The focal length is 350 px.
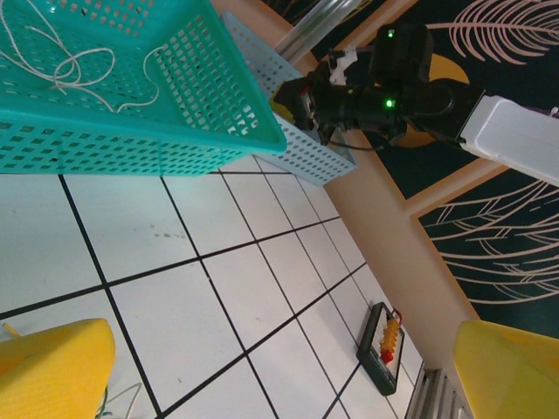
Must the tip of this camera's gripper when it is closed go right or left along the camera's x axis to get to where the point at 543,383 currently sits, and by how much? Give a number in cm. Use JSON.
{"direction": "right", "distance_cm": 4.9}

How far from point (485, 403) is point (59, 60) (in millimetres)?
404

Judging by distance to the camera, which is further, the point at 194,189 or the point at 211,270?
the point at 194,189

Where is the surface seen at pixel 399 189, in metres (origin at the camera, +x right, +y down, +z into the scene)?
(0.241, -0.043, 0.684)

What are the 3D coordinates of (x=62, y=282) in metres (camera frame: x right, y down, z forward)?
(-0.146, 0.048, 0.233)

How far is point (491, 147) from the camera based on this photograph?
0.355m

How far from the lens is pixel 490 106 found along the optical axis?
351mm

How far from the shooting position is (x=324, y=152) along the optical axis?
22.15 inches

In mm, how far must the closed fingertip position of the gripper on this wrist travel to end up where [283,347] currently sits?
291

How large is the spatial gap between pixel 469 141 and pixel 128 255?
1.151 feet

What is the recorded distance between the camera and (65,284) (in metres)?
0.233

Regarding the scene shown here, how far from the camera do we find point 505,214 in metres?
0.598

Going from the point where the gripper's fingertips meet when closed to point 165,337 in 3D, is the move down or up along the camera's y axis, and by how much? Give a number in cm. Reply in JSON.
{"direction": "down", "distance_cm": 6.4}

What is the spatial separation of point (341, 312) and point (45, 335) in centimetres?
45.3

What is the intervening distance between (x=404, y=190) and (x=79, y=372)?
674 millimetres

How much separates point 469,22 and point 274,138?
48.6cm

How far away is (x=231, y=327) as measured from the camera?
325mm

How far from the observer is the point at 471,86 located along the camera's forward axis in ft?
1.190

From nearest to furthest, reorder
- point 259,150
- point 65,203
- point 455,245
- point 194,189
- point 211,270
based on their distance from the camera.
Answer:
point 65,203 < point 259,150 < point 211,270 < point 194,189 < point 455,245

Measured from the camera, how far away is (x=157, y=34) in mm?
429

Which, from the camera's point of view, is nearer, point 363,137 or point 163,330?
point 163,330

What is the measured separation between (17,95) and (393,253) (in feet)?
2.163

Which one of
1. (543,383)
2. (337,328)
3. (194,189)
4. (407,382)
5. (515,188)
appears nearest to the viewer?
(543,383)

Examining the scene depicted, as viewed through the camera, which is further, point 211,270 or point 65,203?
point 211,270

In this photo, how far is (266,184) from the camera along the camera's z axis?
1.706ft

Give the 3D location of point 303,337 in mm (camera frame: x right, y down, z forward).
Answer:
(30, 145, 398)

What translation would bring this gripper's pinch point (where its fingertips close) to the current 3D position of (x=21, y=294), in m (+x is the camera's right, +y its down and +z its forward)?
(-0.160, 0.017, 0.118)
